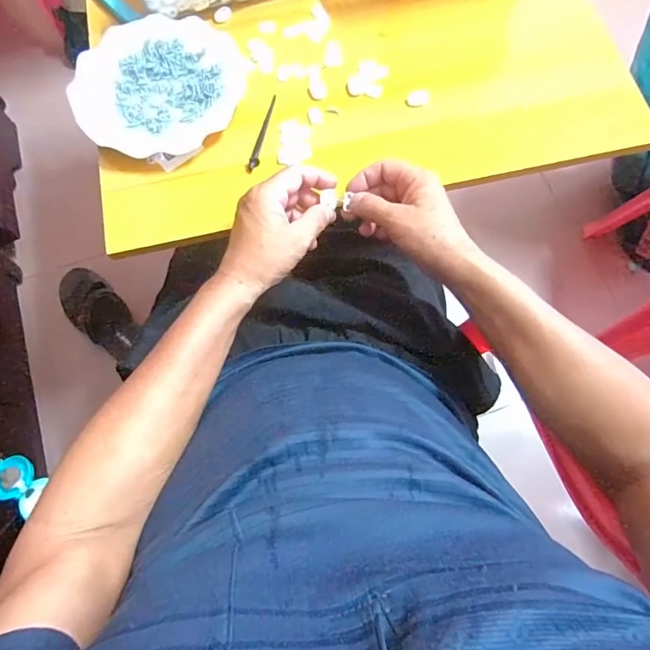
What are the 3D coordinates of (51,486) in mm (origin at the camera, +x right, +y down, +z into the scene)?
(-192, 114, 322)

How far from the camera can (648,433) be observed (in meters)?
0.330

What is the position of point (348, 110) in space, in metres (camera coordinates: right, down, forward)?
(0.026, -0.237, 0.505)

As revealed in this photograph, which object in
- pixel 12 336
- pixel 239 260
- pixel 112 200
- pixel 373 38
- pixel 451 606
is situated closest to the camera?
pixel 451 606

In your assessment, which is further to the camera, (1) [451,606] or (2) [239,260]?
(2) [239,260]

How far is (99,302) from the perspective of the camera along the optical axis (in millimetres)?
883

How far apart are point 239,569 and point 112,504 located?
14.5 cm

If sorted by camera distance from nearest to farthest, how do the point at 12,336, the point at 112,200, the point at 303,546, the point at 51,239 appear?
the point at 303,546 → the point at 112,200 → the point at 12,336 → the point at 51,239

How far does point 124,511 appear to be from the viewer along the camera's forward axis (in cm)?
32.9

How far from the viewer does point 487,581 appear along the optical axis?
0.202 meters

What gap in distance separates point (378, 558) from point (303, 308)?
0.948 ft

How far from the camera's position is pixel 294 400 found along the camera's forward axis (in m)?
0.340

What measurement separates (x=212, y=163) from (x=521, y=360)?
14.39 inches

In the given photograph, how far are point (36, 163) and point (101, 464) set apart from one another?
103.2cm

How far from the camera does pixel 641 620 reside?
0.206 meters

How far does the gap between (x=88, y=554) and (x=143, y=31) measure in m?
0.539

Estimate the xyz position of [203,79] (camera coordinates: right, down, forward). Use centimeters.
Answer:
(-13.5, -27.2, 50.8)

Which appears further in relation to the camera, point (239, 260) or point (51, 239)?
point (51, 239)

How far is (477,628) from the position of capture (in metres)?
0.180

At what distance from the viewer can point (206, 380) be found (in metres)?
0.387

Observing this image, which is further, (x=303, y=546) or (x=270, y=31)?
(x=270, y=31)

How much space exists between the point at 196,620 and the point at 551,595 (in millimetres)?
155

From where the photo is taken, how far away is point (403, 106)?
50.7 centimetres
